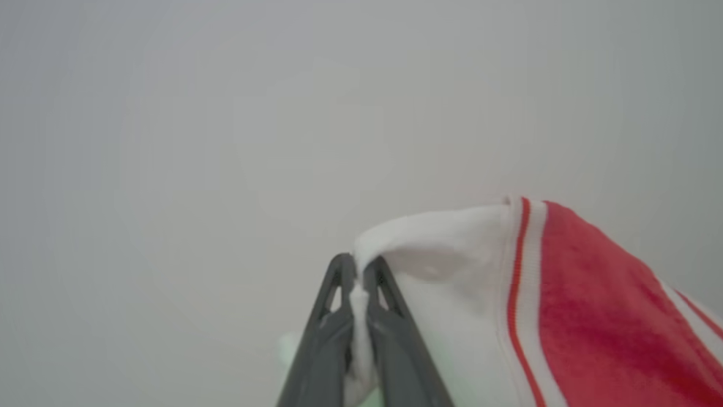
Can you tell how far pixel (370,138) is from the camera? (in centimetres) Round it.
Around 23 centimetres
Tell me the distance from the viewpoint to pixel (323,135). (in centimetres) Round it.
Around 23 centimetres
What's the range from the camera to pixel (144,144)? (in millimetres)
Around 224 millimetres
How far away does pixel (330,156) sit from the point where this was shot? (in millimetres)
Around 226 millimetres
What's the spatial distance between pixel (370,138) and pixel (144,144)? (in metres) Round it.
Around 0.14 metres
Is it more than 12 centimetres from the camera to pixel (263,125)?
Yes
